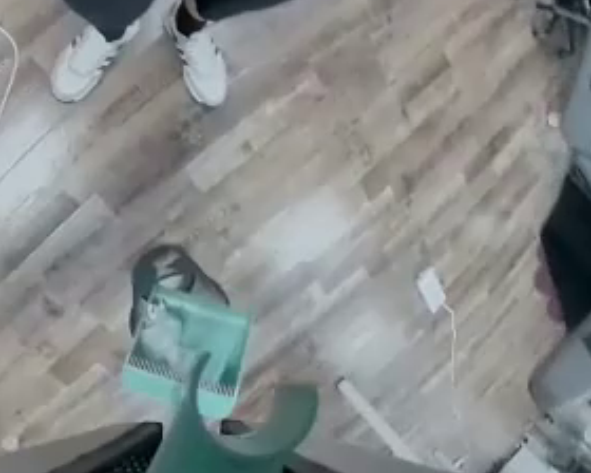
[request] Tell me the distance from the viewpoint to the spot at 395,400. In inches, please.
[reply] 67.5
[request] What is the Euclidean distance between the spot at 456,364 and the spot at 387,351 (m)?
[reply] 0.761
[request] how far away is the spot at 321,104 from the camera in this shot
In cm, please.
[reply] 97.6
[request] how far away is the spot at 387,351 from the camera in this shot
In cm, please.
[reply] 150.8
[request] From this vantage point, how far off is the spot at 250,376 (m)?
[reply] 1.152
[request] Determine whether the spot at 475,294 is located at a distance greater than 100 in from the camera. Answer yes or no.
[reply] No.
